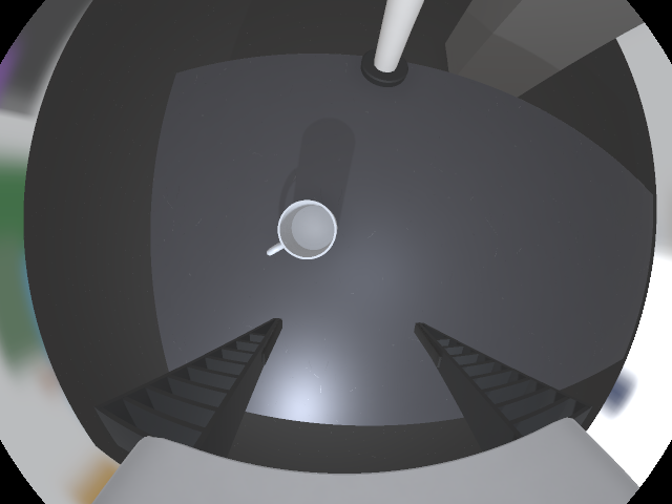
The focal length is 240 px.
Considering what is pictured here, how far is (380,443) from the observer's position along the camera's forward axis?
1371mm

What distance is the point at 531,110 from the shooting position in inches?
14.12

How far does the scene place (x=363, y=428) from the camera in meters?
1.347

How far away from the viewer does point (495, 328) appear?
0.429 meters

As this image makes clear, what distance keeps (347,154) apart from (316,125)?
0.078 meters

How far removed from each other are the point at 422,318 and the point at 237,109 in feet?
1.769

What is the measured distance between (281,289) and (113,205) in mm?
1713

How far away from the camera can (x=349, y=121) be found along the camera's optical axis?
0.381 metres

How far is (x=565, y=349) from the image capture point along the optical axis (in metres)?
0.439

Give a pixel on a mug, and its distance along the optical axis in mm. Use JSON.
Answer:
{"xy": [306, 230], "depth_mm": 405}

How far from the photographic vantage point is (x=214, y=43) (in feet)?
3.311

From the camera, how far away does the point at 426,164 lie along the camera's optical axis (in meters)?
0.388

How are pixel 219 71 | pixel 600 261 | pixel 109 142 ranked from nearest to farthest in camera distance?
pixel 219 71 < pixel 600 261 < pixel 109 142

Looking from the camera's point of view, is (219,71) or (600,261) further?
(600,261)

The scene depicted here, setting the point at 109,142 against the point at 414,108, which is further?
the point at 109,142

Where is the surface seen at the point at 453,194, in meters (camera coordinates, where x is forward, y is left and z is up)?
(0.394, -0.214, 0.105)

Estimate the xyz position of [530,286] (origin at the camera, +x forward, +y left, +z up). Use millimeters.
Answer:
(415, -443, -78)
